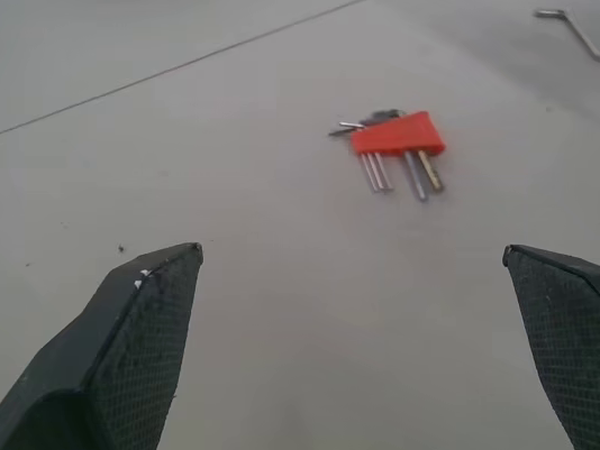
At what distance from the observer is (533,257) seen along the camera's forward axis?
9.1 cm

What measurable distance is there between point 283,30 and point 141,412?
11.83 inches

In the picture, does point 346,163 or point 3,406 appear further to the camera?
point 346,163

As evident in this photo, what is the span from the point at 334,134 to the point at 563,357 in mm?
187

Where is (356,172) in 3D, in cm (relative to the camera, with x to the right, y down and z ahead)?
(2.9, -2.7, 22.9)

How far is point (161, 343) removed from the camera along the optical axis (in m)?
0.08

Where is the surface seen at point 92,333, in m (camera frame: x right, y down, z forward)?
(-0.029, 0.015, 0.063)

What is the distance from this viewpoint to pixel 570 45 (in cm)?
31.5

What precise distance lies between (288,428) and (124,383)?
0.05 m

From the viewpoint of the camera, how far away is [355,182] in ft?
0.74

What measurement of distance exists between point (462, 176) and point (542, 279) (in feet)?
0.50

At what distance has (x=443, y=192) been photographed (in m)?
0.22

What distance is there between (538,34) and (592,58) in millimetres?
42

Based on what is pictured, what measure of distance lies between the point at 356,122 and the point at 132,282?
0.20 metres

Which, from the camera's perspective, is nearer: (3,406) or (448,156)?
(3,406)

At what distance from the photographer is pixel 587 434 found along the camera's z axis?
0.07 m

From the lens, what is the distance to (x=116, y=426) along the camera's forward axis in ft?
0.20

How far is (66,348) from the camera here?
0.201ft

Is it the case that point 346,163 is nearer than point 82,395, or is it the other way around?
point 82,395

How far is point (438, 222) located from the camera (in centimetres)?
20.9

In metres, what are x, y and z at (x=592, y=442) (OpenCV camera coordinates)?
(0.047, 0.035, 0.070)
